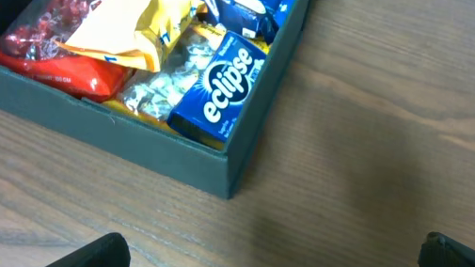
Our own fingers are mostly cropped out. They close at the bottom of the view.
From the wrist cam's point of view, where is the red bag seen at (87, 77) relative to the gripper's aim, horizontally and vertically in millimetres? Format: JSON Count right and up as positive. Answer: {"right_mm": -112, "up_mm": 32}
Does reaching the yellow packet seen at (127, 35) mean moving the hand left or right? Format: JSON Answer: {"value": "left"}
What direction, left or right, puts the gripper in line with the blue packet seen at (209, 106)? Format: JSON Answer: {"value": "left"}
State the up/down offset of the blue packet seen at (209, 106) from the gripper's pointing line in the gripper's own frame. (in millimetres) Format: JSON Count up as positive. Answer: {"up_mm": 20}
Work out how far the yellow packet seen at (127, 35) is from the camera's viewpoint. (in millimetres) Format: JSON Answer: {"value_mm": 175}
